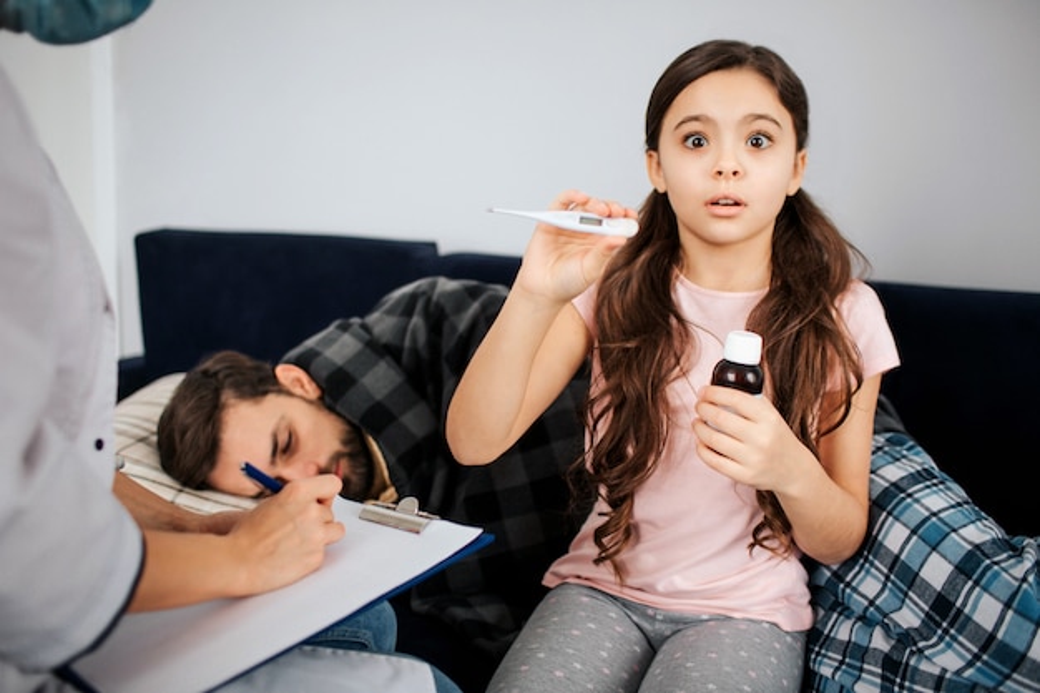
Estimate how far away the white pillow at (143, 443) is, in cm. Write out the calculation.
Edge pixels: (159, 378), (235, 511)
Actual size ≈ 24.5 cm
Apparent size = √((235 - 159)² + (511 - 378)²) = 153 px
Focal length ≈ 900 px
Depth = focal length × actual size / apparent size = 900 × 24.5 / 153 = 144.1 cm
